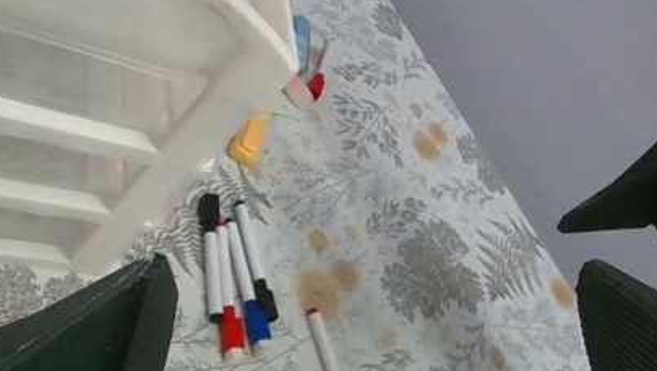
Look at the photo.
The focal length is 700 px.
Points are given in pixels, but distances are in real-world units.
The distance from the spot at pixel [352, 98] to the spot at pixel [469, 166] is 18 cm.
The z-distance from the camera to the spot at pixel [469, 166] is 83 cm.
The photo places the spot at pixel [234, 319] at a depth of 51 cm.
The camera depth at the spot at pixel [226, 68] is 33 cm.
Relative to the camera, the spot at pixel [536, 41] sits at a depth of 88 cm.
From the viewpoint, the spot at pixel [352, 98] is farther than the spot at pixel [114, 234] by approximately 32 cm.
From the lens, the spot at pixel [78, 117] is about 35 cm away.
